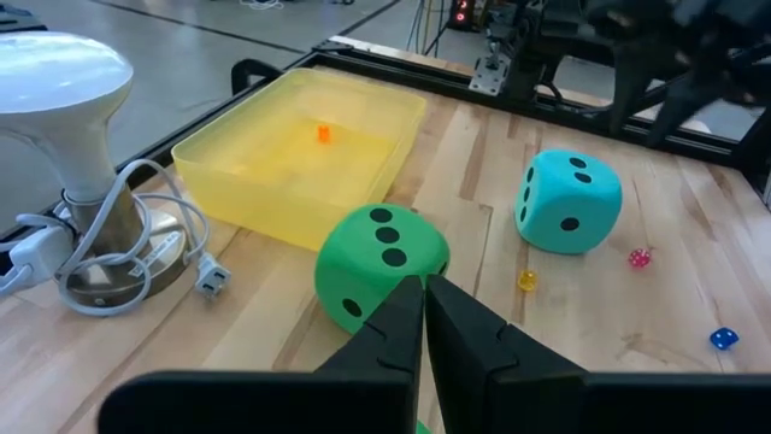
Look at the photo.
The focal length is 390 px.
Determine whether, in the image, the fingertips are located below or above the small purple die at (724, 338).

Above.

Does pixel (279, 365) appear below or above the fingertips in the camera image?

Below.

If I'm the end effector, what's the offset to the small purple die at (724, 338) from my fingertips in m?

Right 0.276 m; down 0.151 m; forward 0.180 m.

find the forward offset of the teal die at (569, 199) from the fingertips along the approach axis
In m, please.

0.245 m.

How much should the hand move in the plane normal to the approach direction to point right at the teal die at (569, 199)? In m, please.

Right 0.154 m; down 0.048 m.

